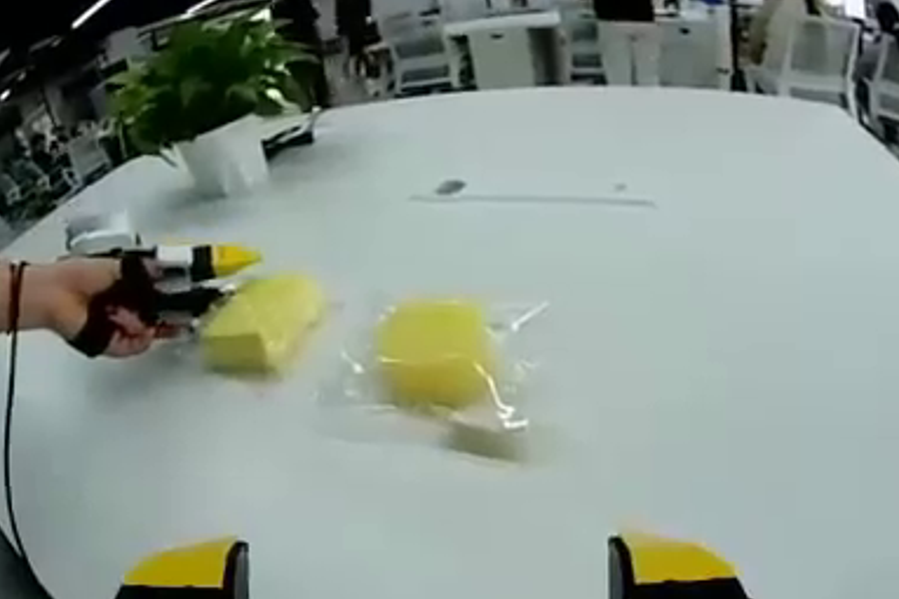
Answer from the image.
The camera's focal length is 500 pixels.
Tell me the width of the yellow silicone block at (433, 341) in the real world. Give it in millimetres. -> 75
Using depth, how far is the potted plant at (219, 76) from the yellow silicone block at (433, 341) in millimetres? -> 655
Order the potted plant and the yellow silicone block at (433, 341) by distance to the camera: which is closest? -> yellow silicone block
